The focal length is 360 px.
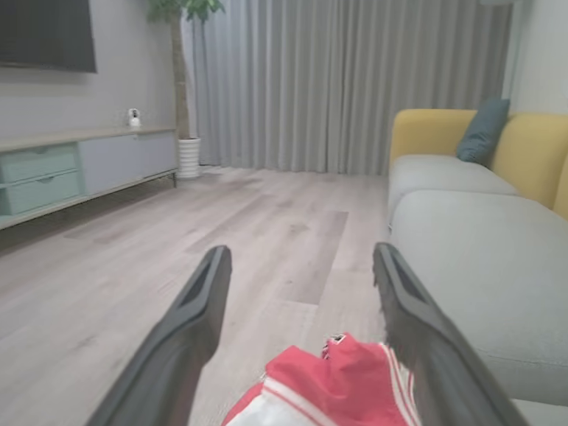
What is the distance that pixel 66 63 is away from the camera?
91.54 inches

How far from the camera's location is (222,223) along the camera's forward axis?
2.205 meters

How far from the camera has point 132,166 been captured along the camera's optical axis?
8.438 ft

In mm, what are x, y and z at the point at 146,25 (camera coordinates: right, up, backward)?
(-1197, 1642, -3210)

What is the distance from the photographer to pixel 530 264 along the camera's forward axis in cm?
76.6

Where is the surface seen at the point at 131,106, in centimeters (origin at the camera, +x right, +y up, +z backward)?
(-128.9, 90.2, -311.2)

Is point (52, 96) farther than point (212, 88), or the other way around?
point (212, 88)

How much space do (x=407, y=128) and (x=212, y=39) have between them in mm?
2365

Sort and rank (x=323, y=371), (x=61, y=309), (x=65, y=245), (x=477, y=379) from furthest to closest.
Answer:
(x=65, y=245) > (x=61, y=309) > (x=323, y=371) > (x=477, y=379)

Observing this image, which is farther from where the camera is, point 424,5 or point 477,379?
point 424,5

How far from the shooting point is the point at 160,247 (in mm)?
1853

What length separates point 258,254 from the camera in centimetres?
176.0

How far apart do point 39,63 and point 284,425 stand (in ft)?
8.341

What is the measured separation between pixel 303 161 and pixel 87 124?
208.9cm

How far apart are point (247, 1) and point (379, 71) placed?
149.4cm

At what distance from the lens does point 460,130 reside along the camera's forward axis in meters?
2.518

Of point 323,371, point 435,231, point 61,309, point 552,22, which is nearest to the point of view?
point 323,371

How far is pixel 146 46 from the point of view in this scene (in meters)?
3.213

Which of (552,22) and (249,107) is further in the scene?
(249,107)

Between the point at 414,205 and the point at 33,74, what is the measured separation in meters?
2.348

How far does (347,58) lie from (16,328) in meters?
3.396

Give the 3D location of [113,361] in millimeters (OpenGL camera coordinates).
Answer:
(-490, -427, -1027)

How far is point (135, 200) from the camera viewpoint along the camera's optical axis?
8.998ft
